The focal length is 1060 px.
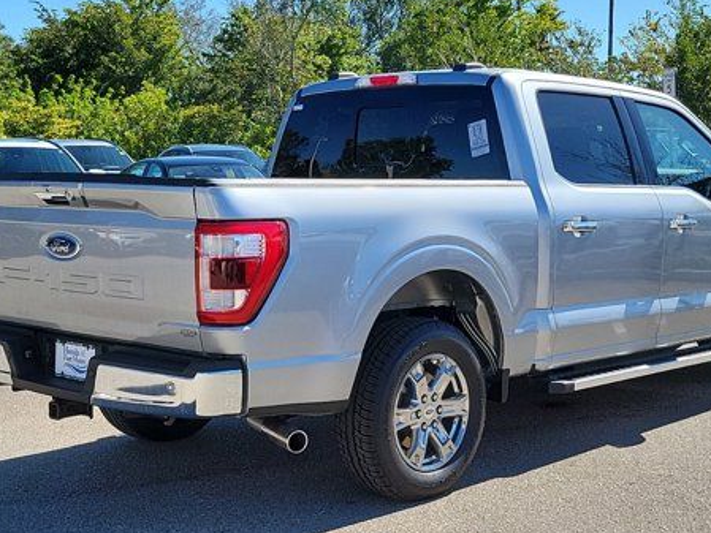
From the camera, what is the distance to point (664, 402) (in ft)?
21.9

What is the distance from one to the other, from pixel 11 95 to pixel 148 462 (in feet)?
100

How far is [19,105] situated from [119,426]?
2702 cm

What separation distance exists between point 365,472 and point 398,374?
45 centimetres

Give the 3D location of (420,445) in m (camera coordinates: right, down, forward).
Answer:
(0.29, 0.80, 4.70)

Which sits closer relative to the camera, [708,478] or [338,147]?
[708,478]

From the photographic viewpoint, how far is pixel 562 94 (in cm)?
563

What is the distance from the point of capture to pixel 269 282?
160 inches

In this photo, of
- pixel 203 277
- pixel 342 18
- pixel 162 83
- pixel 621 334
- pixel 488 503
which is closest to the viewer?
pixel 203 277

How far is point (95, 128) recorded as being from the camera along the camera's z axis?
30378mm

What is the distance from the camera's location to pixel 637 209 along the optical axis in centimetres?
571

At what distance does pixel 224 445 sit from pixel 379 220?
75.1 inches

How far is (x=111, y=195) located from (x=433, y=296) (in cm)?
150

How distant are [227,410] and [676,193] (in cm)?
325

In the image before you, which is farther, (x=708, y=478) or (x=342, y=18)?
(x=342, y=18)

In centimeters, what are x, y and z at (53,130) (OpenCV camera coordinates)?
(-851, -384, 3004)

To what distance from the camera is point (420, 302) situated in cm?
479

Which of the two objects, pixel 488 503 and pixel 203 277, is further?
pixel 488 503

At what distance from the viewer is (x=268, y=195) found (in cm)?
406

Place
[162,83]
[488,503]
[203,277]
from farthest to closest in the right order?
[162,83]
[488,503]
[203,277]

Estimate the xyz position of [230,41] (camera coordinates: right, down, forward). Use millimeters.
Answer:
(-4297, -7735, 36481)

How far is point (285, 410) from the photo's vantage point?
4.23 meters

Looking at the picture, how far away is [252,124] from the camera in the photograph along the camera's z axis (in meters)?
31.6
